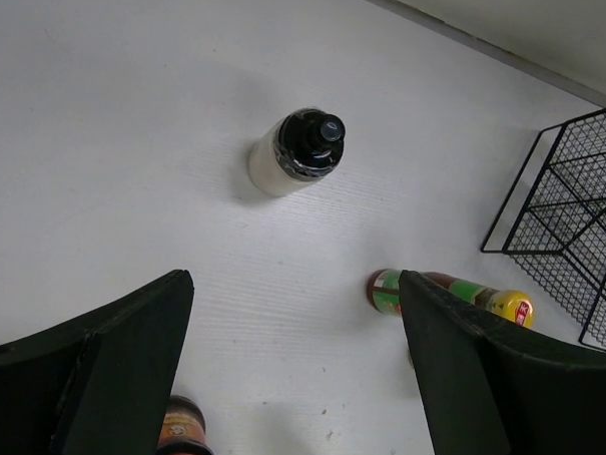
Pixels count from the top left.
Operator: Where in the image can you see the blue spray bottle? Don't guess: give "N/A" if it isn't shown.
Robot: N/A
Operator: Please report the distance between the lens and the point at x=273, y=344. Give it in mm. Roughly is fine.
Robot: Approx. 411 millimetres
Operator: Give the pixel coordinates of the pale black-capped bottle. Don't guess: give "N/A" if it isn't shown.
Robot: x=294, y=151
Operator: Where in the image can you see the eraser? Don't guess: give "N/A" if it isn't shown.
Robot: N/A
Operator: Has the point at x=245, y=73 got more than 200 millimetres of space between it and the camera?
Robot: Yes
